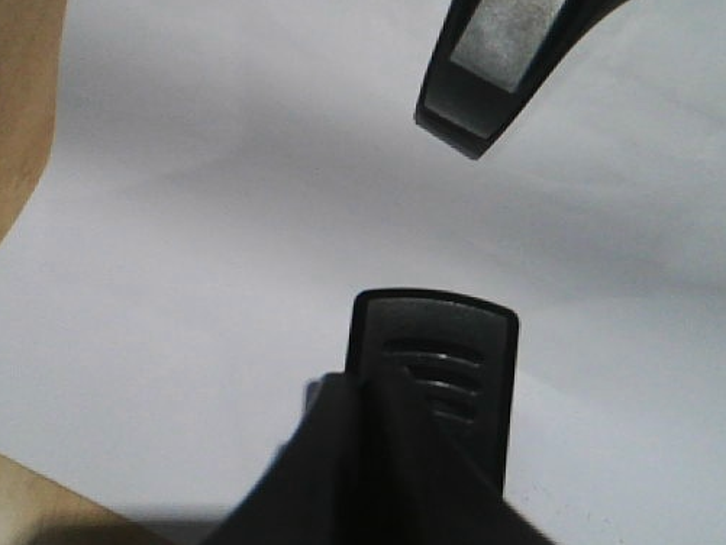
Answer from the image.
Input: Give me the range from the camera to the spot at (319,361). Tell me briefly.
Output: The depth of the spot at (319,361) is 21.5 centimeters.
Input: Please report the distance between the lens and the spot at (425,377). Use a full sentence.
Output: The range from the camera to the spot at (425,377) is 13.3 centimeters.
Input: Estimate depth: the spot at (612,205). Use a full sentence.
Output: Along the camera's viewing axis, the spot at (612,205) is 23.8 centimeters out.
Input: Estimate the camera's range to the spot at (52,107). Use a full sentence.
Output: The spot at (52,107) has a depth from the camera of 24.4 centimeters.
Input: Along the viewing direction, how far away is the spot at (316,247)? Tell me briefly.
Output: The scene depth at the spot at (316,247) is 22.9 centimeters.
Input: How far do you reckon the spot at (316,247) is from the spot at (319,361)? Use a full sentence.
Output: The vector from the spot at (316,247) to the spot at (319,361) has a length of 3.7 centimeters.
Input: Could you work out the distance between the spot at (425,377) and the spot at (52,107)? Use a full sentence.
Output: The spot at (425,377) and the spot at (52,107) sit about 17.8 centimeters from each other.
